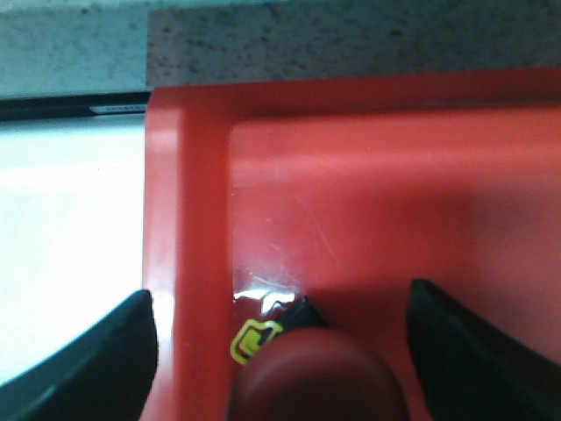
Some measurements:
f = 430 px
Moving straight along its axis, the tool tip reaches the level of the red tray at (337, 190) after 6.4 cm.
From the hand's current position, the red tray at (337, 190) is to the right.
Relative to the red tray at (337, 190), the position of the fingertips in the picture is lower.
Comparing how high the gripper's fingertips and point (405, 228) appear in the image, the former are lower.
